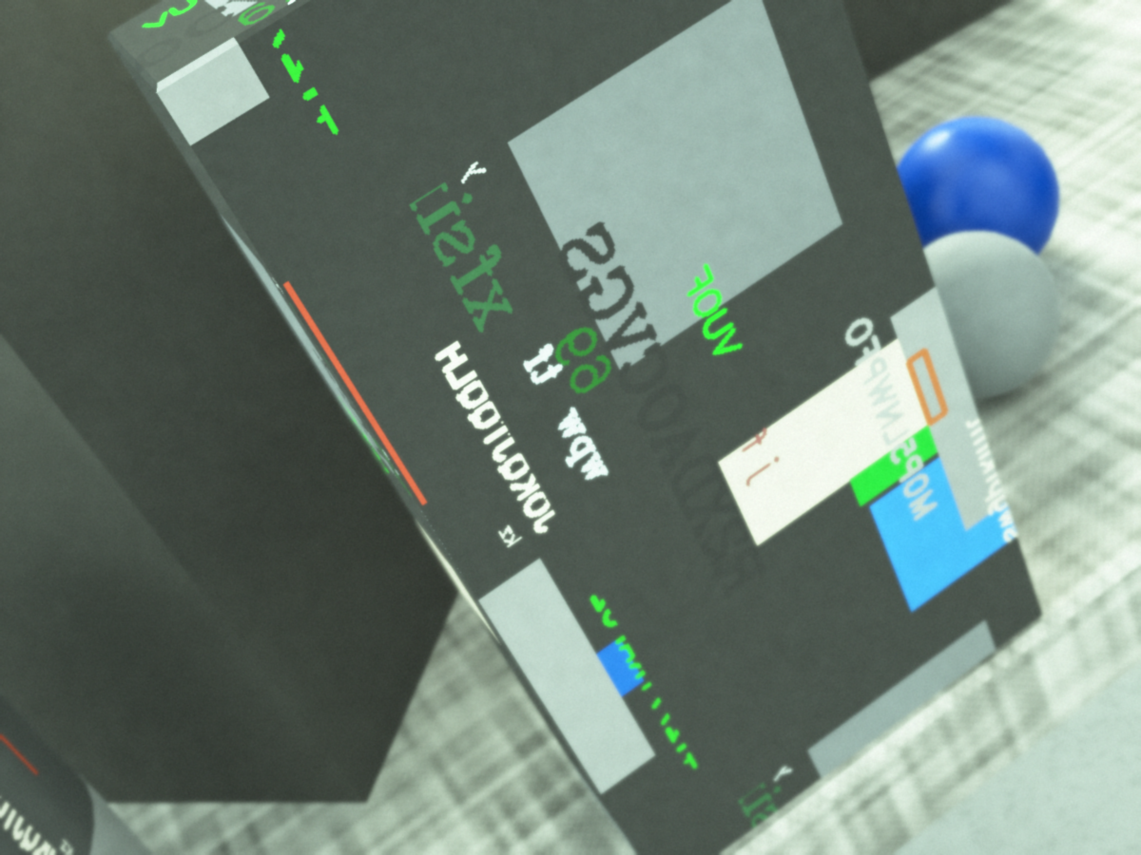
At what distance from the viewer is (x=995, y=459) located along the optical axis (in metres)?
0.352

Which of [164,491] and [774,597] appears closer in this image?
[774,597]

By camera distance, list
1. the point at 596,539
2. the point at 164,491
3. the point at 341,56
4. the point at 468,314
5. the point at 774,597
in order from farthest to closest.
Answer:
1. the point at 164,491
2. the point at 774,597
3. the point at 596,539
4. the point at 468,314
5. the point at 341,56

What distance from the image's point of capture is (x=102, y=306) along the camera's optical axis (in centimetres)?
29.4

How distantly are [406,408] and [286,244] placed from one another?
3.2cm

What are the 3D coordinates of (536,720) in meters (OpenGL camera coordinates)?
(-0.008, -0.067, -0.348)

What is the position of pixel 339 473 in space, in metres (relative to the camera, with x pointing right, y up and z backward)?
(-0.054, -0.011, -0.355)

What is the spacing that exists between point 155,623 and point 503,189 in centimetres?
15.0

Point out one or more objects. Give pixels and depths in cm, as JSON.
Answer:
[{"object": "ball", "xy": [981, 182], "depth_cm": 37.4}]

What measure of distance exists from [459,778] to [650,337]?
144 mm

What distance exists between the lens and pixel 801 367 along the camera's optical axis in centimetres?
25.7

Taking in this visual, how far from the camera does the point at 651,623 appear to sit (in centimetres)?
26.6

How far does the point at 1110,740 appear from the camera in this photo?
1.222m

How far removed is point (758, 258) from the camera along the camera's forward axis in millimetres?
245

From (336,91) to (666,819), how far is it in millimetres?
154

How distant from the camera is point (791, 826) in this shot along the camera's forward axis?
0.299 meters

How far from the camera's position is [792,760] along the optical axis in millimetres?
296

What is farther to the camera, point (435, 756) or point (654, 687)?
point (435, 756)
